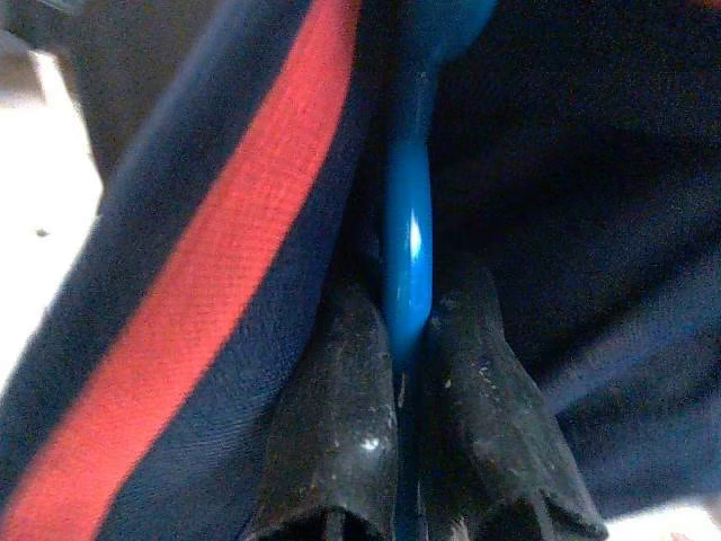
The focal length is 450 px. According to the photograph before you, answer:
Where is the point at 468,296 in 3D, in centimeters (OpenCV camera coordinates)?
(1.8, 0.3, 7.3)

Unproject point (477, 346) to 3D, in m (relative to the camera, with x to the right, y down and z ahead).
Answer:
(0.016, 0.010, 0.063)

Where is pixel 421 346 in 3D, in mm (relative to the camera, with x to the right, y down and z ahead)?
(10, 11, 72)

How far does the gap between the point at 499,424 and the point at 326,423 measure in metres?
0.021

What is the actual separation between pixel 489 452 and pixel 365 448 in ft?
0.048

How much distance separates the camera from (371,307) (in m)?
0.073

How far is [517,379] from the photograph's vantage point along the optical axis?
0.060 meters

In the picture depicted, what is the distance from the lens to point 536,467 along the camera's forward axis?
0.168ft

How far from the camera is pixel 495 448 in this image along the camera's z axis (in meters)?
0.053

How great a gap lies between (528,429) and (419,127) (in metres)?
0.050

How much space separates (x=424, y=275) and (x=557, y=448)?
0.031 m

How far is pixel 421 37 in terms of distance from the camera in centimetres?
6.9

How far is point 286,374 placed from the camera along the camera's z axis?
0.069 m

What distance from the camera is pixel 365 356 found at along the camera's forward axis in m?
0.063

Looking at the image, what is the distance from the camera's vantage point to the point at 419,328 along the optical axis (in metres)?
0.072

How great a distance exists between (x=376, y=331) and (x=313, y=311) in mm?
12

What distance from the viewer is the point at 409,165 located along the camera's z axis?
7.4 cm
